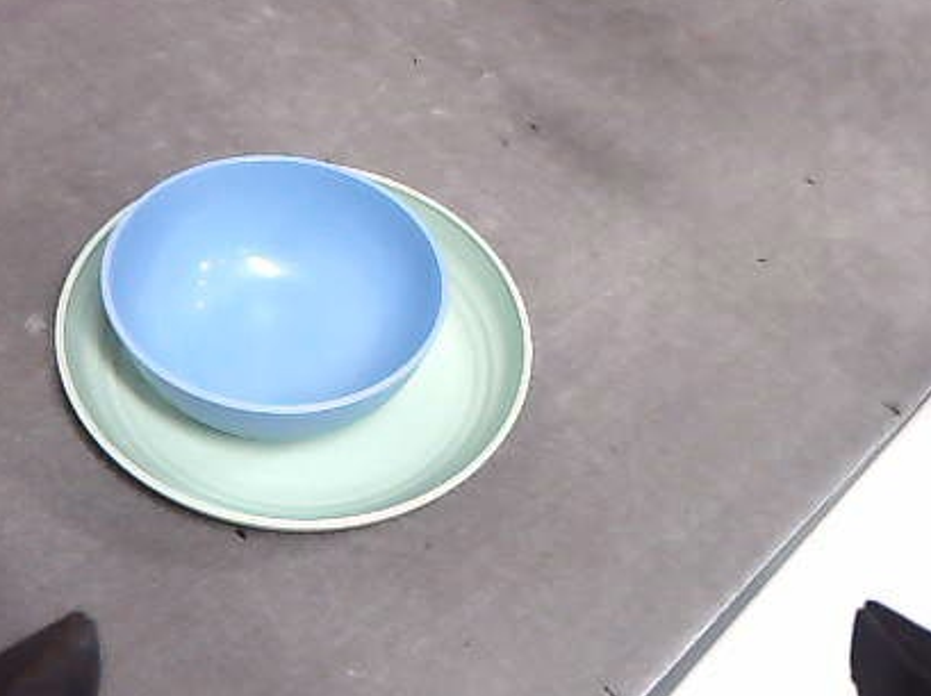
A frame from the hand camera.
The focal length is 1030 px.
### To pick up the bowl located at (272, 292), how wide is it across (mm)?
approx. 139 mm

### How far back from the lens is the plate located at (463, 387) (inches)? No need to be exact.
approx. 18 in

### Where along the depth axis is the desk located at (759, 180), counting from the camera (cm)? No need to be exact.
approx. 60 cm

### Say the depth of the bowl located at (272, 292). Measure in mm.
approx. 473 mm

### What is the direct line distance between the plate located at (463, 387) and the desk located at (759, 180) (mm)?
approx. 249 mm

